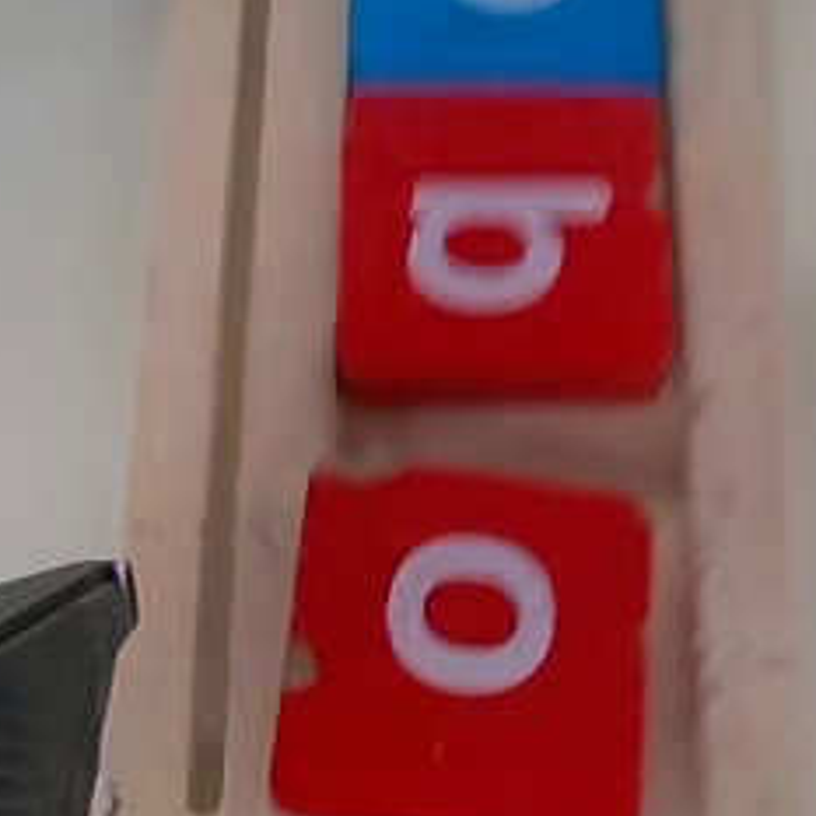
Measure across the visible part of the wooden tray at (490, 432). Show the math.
True size: about 6.3 cm
Edges: (138, 432), (782, 432)
Size in pixels = 782 - 138 = 644 px
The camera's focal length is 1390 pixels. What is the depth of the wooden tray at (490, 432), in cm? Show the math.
Depth = focal length * true size / size in pixels = 1390 * 6.3 / 644 = 13.6 cm
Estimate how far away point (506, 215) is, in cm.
13.6
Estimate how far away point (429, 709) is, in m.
0.120
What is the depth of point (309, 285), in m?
0.138
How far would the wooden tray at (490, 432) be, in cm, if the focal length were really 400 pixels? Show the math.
Depth = focal length * true size / size in pixels = 400 * 6.3 / 644 = 3.9 cm
